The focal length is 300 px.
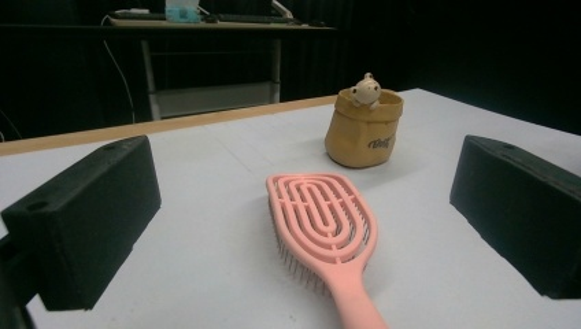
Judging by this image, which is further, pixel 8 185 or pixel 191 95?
pixel 191 95

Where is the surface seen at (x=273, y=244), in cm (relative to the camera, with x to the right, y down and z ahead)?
(-1.4, 6.3, 23.4)

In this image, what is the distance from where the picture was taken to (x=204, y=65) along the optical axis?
5.884ft

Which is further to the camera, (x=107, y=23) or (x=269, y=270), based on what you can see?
(x=107, y=23)

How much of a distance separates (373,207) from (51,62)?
166.0cm

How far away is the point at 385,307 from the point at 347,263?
39mm

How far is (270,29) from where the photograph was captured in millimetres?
1238

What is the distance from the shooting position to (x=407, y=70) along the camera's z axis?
103.7cm

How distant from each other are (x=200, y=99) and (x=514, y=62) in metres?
1.535

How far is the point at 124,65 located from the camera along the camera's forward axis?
1504mm

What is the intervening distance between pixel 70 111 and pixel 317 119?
58.38 inches

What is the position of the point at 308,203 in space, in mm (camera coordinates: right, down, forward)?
(14, 29, 229)

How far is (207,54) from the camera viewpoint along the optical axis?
1.779 m

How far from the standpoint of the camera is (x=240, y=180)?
314mm

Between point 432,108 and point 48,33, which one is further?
point 48,33

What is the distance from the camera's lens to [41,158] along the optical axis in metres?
0.324

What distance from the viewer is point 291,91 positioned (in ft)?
7.312
